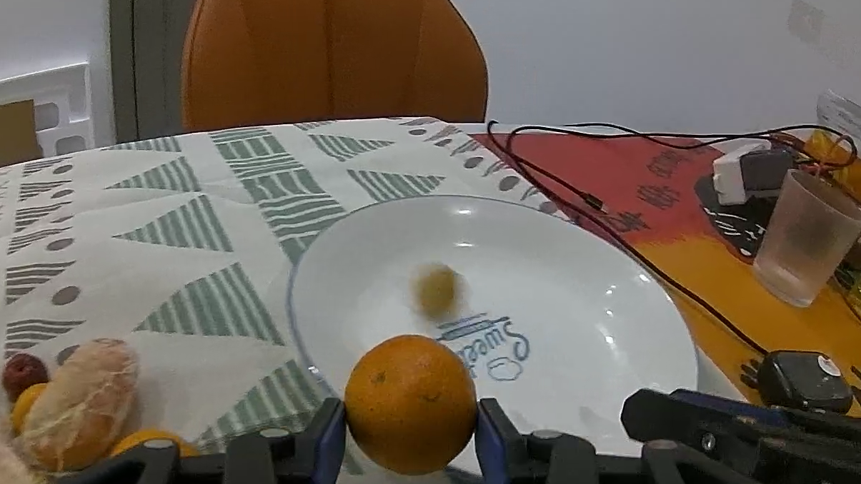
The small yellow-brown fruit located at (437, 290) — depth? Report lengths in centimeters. 28.5 cm or so.
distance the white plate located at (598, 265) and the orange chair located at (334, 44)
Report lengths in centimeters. approx 59.1 cm
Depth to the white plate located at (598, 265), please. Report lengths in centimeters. About 31.0 cm.
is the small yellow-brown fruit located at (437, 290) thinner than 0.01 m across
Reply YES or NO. NO
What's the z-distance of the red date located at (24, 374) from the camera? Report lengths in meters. I'd estimate 0.193 m.
